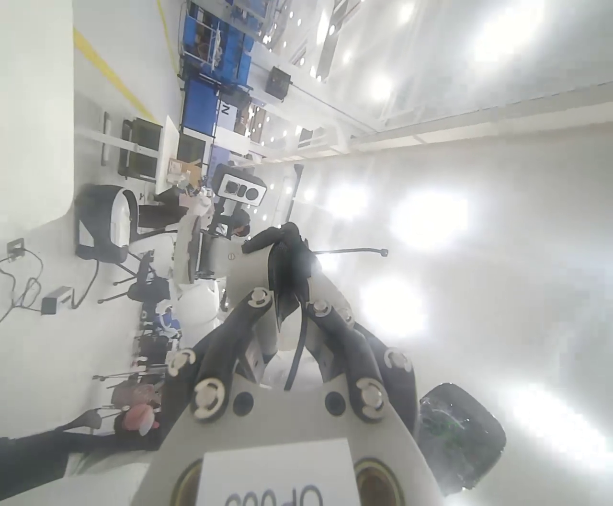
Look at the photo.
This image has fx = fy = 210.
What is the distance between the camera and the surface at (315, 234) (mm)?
About 5948mm.
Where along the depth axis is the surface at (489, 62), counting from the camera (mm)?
About 3231mm.
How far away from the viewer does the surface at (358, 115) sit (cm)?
About 512.5cm.
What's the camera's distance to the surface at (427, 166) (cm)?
About 397.1cm.
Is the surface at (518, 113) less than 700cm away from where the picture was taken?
Yes.
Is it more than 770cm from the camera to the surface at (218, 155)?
No.
